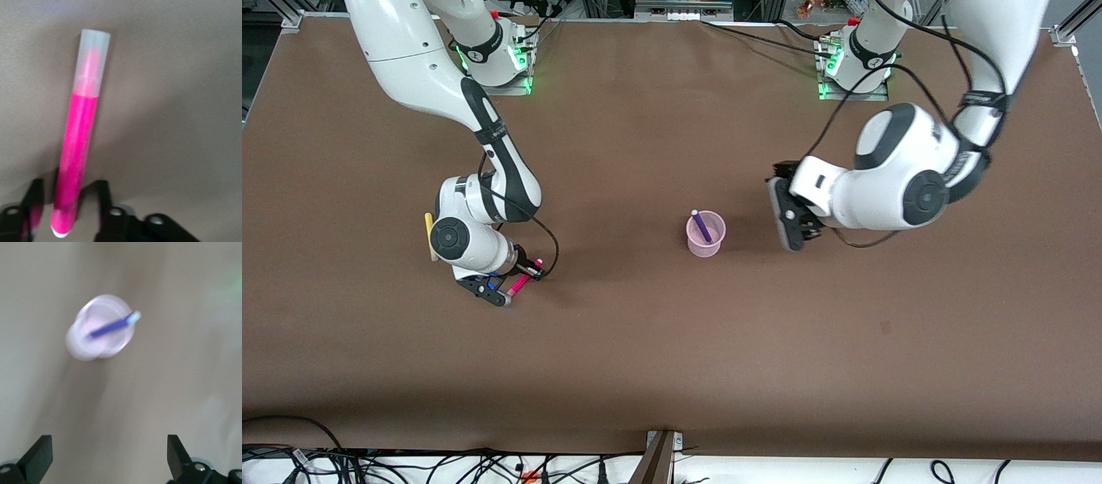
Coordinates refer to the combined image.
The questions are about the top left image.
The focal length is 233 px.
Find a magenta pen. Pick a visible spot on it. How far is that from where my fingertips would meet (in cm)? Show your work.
Where the fingertips would meet: at (72, 194), depth ≈ 16.4 cm
Magenta pen: at (82, 127), depth ≈ 13.4 cm
Forward = object depth − fingertip depth = 13.4 − 16.4 = -3.0 cm
Right of the fingertips ≈ 0.8 cm
Down from the fingertips ≈ -5.0 cm
Distance = √(forward² + right² + down²) = √((-3.0)² + 0.8² + (-5.0)²) = 5.9 cm
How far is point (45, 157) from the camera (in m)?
0.151
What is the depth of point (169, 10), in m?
0.129
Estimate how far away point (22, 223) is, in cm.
11.0
